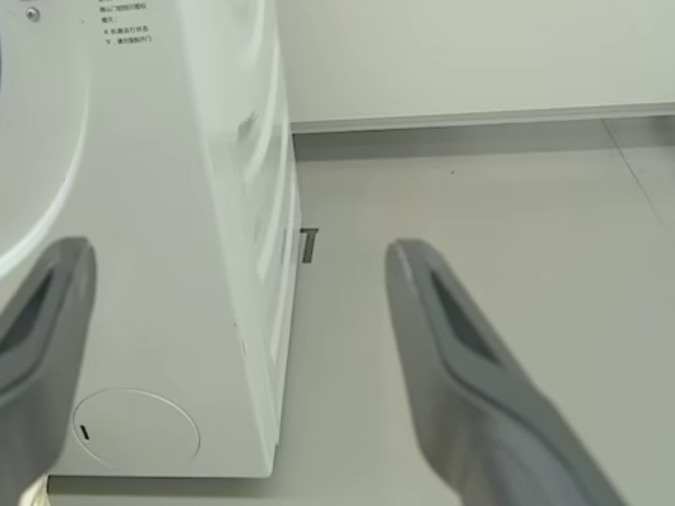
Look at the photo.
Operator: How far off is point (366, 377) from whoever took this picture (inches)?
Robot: 29.5 inches.
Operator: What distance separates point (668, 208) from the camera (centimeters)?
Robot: 96.1 centimeters.
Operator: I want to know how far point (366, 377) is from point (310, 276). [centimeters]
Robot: 19.6 centimeters.
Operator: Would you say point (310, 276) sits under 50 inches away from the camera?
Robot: Yes.
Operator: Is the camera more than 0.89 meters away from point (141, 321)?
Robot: No.
